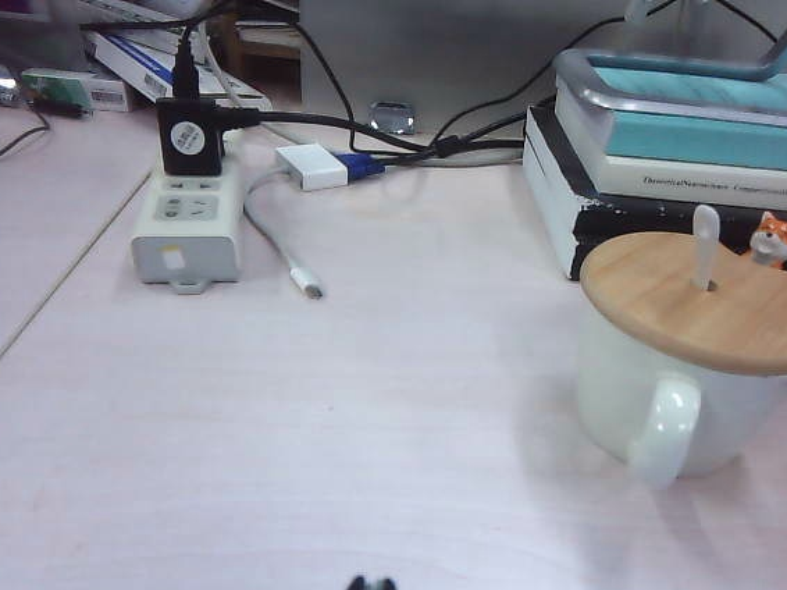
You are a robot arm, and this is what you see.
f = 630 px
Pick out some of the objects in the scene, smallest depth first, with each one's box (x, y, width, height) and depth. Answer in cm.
1. white power strip: [131, 139, 114, 156]; 35.9 cm
2. black power adapter: [156, 97, 105, 78]; 40.8 cm
3. black cable: [259, 111, 166, 41]; 54.1 cm
4. black cable: [380, 139, 144, 28]; 55.7 cm
5. black cable: [79, 0, 155, 32]; 57.4 cm
6. small green white box: [22, 68, 113, 43]; 58.1 cm

